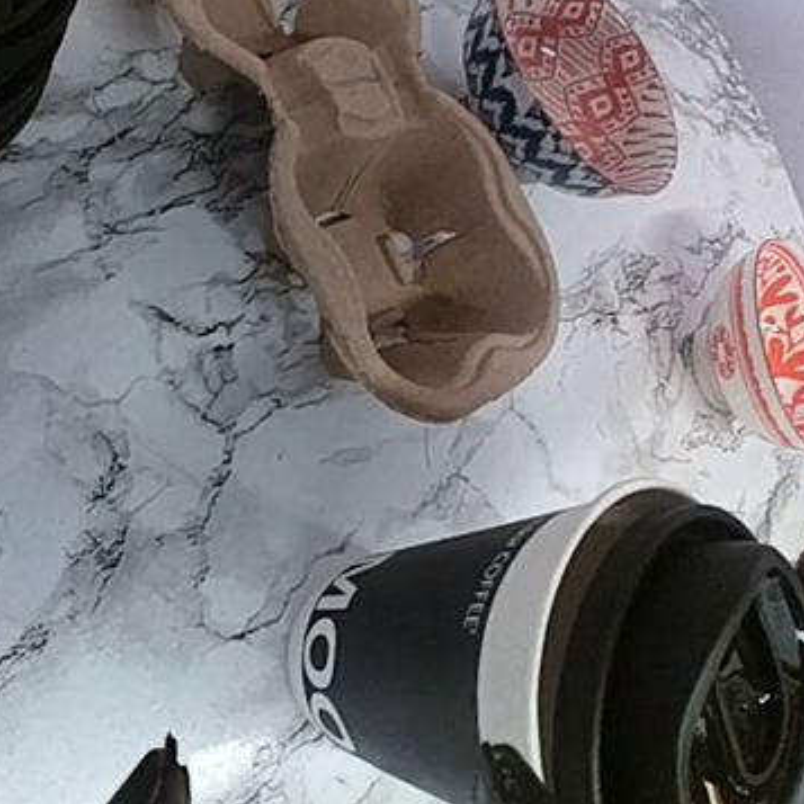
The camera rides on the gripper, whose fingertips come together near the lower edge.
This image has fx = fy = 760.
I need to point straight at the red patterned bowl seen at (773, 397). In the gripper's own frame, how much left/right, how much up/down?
Right by 8.2 in; down by 1.9 in
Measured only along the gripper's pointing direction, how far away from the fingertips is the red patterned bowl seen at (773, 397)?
8.8 in
